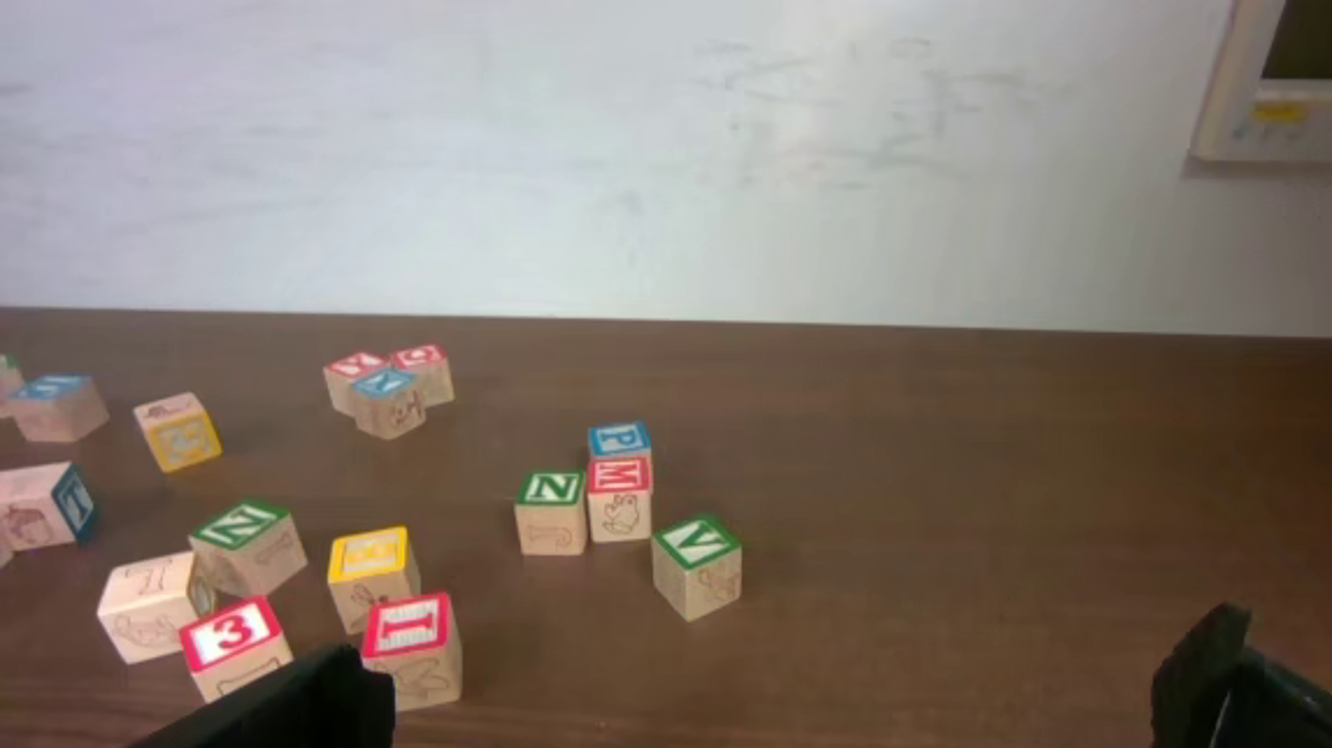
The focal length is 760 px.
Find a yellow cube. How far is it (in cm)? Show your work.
Location: (173, 419)
Edge pixels: (167, 399), (189, 465)
Apparent span = √((189 − 167)² + (465 − 399)²) = 70 px
Real span ≈ 4.0 cm
Depth = focal length × real span / apparent span = 760 × 4.0 / 70 = 43.4 cm
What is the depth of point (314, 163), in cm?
56.9
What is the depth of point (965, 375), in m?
0.555
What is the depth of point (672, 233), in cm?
59.3
